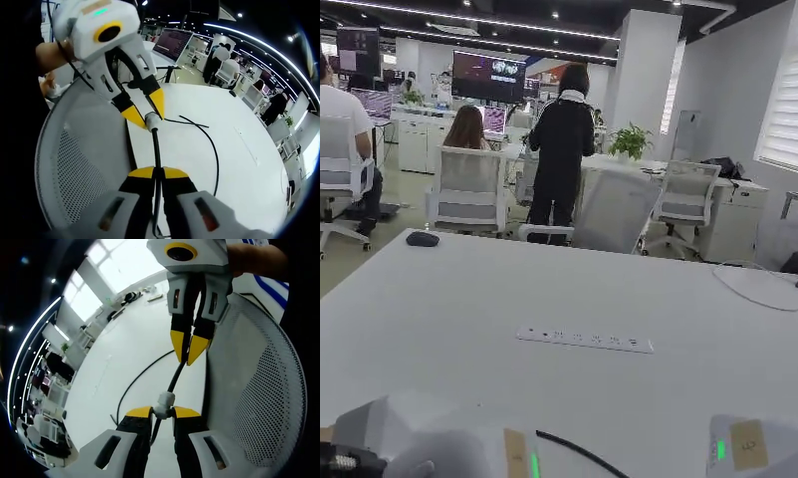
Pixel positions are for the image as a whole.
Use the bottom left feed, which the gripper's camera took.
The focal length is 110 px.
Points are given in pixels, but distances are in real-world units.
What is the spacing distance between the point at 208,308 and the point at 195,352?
2.16 inches

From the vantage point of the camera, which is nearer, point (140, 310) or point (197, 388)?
point (197, 388)

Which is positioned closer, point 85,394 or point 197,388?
point 197,388

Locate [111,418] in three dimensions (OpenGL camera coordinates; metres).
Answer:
(-0.217, -0.257, -0.365)

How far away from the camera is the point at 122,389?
0.434m

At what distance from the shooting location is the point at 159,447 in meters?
0.232

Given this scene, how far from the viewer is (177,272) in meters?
0.096

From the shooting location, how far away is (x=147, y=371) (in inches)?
16.83

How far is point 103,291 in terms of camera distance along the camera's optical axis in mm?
2174

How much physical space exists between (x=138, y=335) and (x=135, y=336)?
1.9 centimetres

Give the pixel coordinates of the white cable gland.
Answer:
(164, 402)

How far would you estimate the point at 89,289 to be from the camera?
6.795 ft

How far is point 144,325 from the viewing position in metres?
0.678

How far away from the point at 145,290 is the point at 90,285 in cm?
225.4

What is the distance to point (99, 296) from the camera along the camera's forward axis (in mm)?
2293

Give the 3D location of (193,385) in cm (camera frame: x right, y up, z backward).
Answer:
(9.9, -8.0, -31.0)

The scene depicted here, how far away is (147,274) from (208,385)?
8.208 ft

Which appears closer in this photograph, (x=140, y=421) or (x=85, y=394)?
(x=140, y=421)
